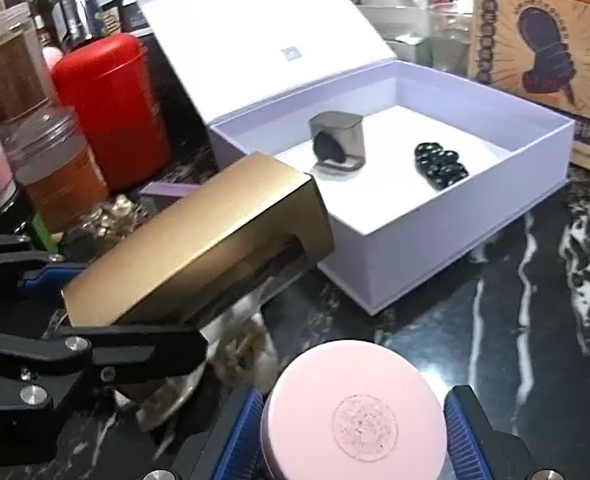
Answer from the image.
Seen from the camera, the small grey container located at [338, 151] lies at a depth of 14.5 inches.
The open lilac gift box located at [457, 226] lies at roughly 10.3 inches from the camera.
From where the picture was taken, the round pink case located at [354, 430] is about 3.9 inches away.
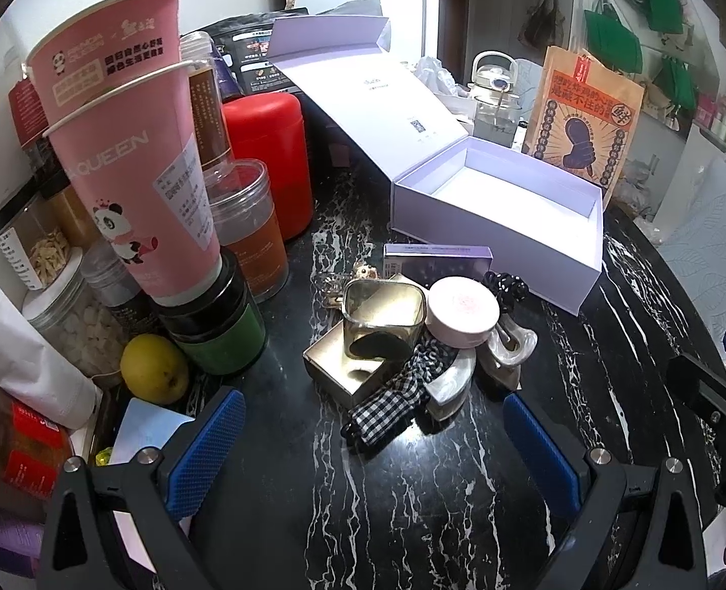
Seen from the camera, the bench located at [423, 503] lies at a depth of 6.5 inches.
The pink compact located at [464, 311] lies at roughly 7.2 inches from the camera.
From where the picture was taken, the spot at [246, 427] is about 8.0 inches away.
